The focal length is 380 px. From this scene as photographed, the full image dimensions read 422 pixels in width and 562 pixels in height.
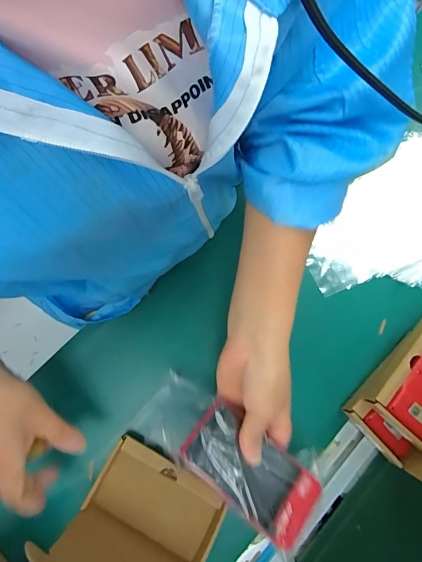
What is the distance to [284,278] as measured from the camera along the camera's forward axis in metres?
0.312

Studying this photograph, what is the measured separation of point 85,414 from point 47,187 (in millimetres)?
332

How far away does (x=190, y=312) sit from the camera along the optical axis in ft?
1.629

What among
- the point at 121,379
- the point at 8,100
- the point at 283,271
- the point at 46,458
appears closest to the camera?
the point at 8,100

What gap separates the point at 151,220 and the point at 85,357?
0.908ft

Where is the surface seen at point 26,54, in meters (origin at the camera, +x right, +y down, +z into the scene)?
(-0.075, -0.092, 0.148)

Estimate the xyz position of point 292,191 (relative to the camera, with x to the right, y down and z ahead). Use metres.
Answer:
(0.064, -0.070, 0.293)

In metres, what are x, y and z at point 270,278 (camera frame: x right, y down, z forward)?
(0.050, -0.003, 0.315)

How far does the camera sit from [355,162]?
0.270 metres

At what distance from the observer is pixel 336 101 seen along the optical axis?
0.255 meters

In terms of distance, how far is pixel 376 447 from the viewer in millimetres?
446

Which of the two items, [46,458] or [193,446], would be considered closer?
[193,446]

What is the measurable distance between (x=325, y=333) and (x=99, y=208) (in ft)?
1.131

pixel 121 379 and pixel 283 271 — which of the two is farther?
pixel 121 379

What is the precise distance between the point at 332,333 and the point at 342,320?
2.2 cm

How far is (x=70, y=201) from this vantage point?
0.207 meters

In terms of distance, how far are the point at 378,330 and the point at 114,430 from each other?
34.2 centimetres

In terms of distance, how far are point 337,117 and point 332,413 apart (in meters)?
0.334

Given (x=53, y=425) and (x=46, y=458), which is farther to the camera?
(x=46, y=458)

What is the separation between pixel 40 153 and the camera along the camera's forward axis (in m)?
0.180

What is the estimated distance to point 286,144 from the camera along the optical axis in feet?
0.903

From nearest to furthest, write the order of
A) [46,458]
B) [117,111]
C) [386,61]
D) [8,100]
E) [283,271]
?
[8,100]
[117,111]
[386,61]
[283,271]
[46,458]

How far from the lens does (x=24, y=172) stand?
18.4 centimetres
